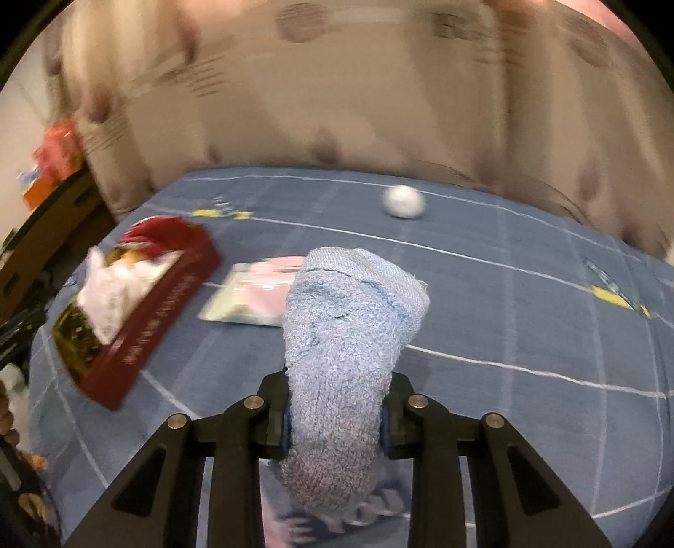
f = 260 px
How far do you reckon pixel x=496, y=119 is from pixel x=191, y=383 in cm? Just the number.
46.0
Judging from the image, how far is pixel x=450, y=302 from pixel x=346, y=297 in cm? Just the number.
15.3
I need to know: is pixel x=351, y=93 nearer the camera than pixel x=496, y=119 is?
no
How far off is pixel x=346, y=297 from whoever took this picture in cm? Just the number.
10.4
Compared with pixel x=295, y=388, is pixel x=414, y=387 closer to the camera?
no
Pixel x=191, y=383: less than 12 centimeters from camera?
no
